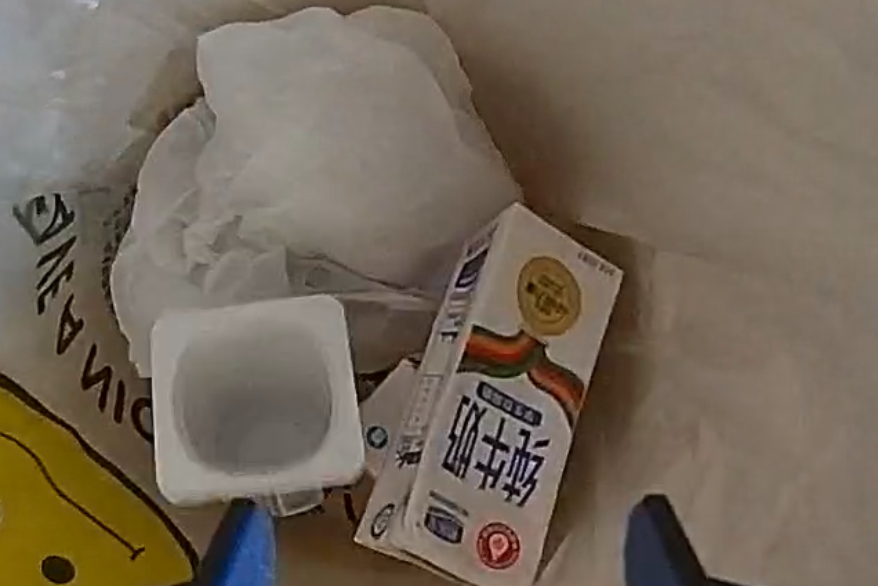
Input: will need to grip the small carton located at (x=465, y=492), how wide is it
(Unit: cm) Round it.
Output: 5 cm
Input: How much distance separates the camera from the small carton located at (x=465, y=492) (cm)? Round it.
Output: 25 cm
